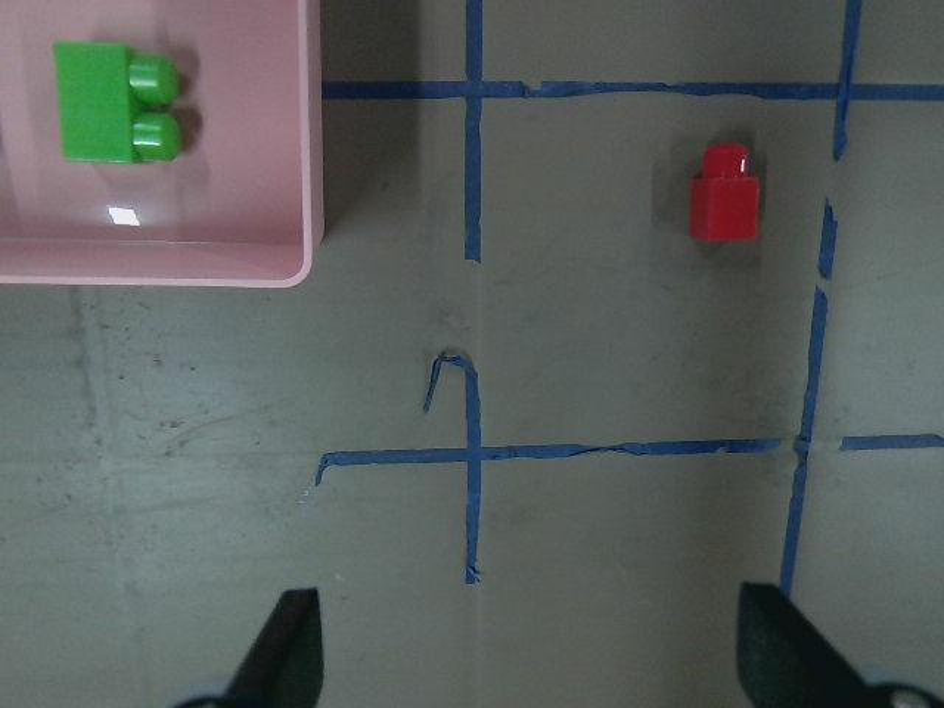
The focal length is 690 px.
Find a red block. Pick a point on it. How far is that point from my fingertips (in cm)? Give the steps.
Where the fingertips would meet: at (525, 601), depth: about 16.0 cm
Red block: at (726, 195), depth: about 41.4 cm
Ahead = object depth - fingertip depth = 41.4 - 16.0 = 25.4 cm
Right of the fingertips: about 14.0 cm
Down from the fingertips: about -15.3 cm
Distance = sqrt(ahead^2 + right^2 + down^2) = sqrt(25.4^2 + 14.0^2 + (-15.3)^2) = 32.8 cm
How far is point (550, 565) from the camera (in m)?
0.51
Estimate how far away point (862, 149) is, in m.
0.44
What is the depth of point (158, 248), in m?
0.42
